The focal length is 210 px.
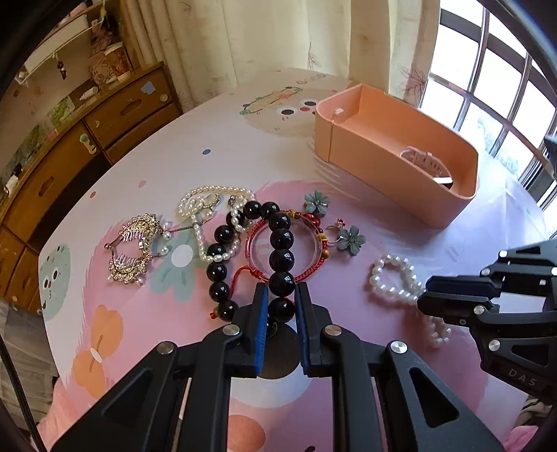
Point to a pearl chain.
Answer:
(209, 202)

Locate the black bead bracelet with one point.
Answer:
(281, 240)

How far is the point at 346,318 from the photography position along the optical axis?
0.133 metres

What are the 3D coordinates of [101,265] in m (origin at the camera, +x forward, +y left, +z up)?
(0.169, 0.186, -0.032)

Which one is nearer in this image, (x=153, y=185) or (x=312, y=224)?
(x=312, y=224)

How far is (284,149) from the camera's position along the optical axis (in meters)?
0.224

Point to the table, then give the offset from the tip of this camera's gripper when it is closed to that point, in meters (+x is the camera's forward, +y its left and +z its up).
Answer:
(216, 146), offset (0.109, 0.074, 0.144)

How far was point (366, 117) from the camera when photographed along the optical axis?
249 mm

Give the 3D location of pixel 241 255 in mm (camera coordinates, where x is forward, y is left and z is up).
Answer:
(164, 28, -15)

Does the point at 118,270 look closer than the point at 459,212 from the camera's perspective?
No

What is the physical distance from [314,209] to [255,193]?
0.059m

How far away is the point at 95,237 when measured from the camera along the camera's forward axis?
189mm

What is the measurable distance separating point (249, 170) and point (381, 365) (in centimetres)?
19.9

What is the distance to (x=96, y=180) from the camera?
56.4 centimetres

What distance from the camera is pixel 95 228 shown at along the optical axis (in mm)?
196

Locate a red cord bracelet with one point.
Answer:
[315, 268]

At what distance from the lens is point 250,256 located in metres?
0.159

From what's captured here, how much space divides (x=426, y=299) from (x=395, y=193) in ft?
0.327

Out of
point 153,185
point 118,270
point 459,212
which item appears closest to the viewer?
point 459,212

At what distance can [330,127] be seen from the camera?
17.1cm

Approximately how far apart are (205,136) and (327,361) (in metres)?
0.286
